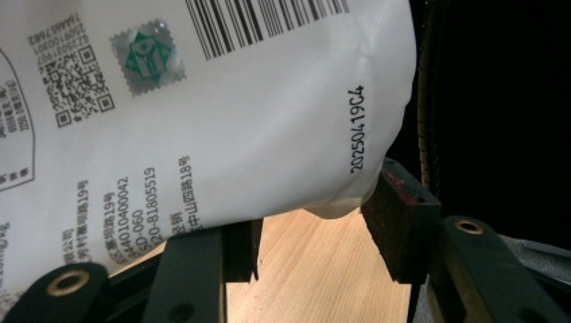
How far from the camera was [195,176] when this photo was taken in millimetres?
66

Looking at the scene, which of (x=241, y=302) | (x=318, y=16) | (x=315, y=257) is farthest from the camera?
(x=315, y=257)

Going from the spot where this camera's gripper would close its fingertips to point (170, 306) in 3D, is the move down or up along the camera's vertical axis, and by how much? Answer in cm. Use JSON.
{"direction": "down", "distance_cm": 1.6}

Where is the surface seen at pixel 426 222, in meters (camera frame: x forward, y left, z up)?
(0.071, -0.034, -0.015)

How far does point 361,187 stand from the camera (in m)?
0.075

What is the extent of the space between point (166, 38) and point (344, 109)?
0.043m

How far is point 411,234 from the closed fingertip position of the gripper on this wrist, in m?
0.048

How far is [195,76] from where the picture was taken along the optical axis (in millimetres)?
67

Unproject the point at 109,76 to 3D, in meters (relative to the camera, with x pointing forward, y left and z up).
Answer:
(0.069, 0.042, 0.020)

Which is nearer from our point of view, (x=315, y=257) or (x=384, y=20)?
(x=384, y=20)

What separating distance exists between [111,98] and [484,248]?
9.1 centimetres

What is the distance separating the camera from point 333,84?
0.062 meters

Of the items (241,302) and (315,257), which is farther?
(315,257)

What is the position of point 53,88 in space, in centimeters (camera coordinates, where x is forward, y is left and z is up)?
(7.1, 5.7, 1.8)

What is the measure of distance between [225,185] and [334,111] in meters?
0.029

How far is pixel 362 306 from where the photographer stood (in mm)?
215

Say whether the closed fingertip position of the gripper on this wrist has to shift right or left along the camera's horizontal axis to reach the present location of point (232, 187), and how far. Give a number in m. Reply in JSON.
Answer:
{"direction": "left", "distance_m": 0.021}

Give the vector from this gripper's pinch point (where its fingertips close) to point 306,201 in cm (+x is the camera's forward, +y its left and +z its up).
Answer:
(-4.3, 0.5, -0.2)

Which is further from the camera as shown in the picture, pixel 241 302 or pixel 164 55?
pixel 241 302

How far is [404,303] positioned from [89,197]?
222 millimetres

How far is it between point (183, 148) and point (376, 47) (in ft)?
0.158

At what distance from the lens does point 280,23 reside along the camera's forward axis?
0.062 meters

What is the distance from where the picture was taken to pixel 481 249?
0.061 metres

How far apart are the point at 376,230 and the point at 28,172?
0.315 feet

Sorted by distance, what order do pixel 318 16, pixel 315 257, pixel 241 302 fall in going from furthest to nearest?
pixel 315 257
pixel 241 302
pixel 318 16

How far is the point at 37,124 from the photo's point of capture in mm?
73

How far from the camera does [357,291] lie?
0.227 m
